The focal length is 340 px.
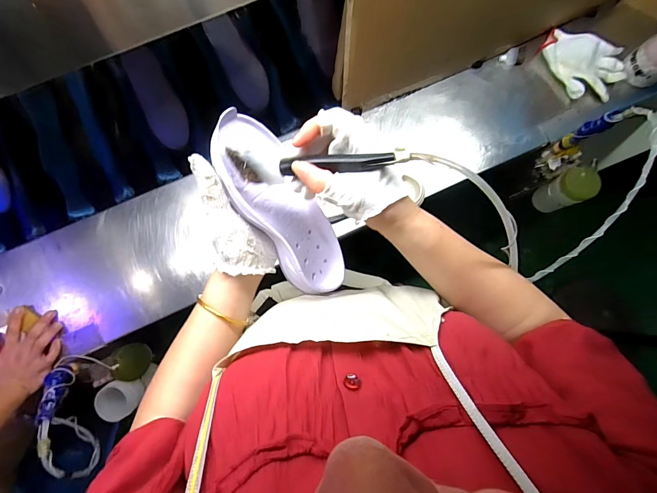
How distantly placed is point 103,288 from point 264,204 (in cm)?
48.6

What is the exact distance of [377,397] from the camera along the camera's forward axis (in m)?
0.239

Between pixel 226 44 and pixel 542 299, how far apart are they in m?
0.748

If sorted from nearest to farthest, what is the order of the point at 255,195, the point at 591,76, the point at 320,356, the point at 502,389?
the point at 502,389 < the point at 320,356 < the point at 255,195 < the point at 591,76

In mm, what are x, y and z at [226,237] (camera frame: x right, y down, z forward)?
(-100, -9, 328)

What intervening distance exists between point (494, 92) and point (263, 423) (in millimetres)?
769

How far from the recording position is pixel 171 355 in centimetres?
35.4

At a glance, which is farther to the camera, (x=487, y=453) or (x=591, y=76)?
(x=591, y=76)

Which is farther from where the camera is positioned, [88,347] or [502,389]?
[88,347]

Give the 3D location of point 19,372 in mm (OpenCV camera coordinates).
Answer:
(-543, 222, 593)

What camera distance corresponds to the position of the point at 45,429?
0.505 metres

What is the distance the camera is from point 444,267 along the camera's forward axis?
1.029 feet

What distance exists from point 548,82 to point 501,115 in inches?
5.55

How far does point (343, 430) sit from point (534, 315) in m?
0.223

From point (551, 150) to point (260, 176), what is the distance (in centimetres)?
69.3

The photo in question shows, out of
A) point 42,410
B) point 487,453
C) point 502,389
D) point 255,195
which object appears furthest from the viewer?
point 42,410

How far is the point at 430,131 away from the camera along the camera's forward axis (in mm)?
709

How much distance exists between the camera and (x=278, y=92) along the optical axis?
0.762 m

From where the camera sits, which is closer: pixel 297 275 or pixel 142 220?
pixel 297 275

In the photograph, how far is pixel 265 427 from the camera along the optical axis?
22.8cm

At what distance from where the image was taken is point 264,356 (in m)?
0.271

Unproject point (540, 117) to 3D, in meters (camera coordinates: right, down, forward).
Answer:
(0.453, -0.276, 0.722)

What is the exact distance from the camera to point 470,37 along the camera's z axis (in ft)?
2.272
